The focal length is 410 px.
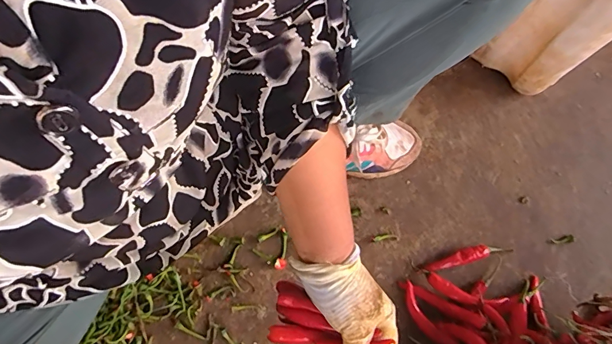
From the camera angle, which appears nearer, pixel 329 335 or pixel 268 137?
pixel 268 137

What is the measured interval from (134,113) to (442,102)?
0.561 metres

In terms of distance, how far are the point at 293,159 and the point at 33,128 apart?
194 millimetres

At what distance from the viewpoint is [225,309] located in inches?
22.22

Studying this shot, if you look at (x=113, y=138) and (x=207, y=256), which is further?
(x=207, y=256)

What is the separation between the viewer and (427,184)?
612 mm

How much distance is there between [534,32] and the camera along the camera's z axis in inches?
20.95

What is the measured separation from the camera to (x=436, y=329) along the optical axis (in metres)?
0.530

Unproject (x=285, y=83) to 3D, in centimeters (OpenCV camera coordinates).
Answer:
(-1.5, -6.4, 30.0)

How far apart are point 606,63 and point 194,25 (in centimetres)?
72.4

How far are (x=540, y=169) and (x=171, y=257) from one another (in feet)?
1.737

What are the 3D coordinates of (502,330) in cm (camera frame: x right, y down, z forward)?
(23.5, 19.0, 49.4)

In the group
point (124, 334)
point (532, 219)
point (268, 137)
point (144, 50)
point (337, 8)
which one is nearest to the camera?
point (144, 50)

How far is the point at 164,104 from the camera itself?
18.2cm

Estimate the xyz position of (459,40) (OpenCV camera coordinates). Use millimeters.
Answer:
(127, -109, 343)

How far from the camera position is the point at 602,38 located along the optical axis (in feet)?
1.581

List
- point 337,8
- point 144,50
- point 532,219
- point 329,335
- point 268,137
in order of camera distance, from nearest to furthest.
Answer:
point 144,50 → point 337,8 → point 268,137 → point 329,335 → point 532,219

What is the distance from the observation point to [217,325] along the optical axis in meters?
0.556

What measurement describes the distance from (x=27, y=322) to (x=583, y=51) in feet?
2.163

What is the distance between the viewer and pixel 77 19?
14.4 centimetres

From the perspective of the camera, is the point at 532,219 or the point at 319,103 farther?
the point at 532,219

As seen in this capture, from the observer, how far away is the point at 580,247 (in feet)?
1.883

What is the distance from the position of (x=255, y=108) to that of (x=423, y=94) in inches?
16.19
